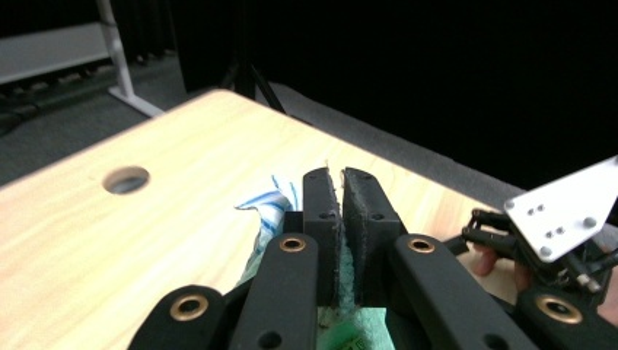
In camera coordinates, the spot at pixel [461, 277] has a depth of 2.4 inches.
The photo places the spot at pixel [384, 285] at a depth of 3.1 inches.
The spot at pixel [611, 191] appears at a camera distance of 8.3 inches.
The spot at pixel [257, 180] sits 15.8 inches from the camera.
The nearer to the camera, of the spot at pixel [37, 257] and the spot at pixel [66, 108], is the spot at pixel [37, 257].
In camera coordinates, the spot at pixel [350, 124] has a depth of 68.1 inches.
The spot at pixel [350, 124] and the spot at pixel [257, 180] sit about 54.7 inches from each other.
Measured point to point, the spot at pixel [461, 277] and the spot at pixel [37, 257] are 14.3 inches apart.
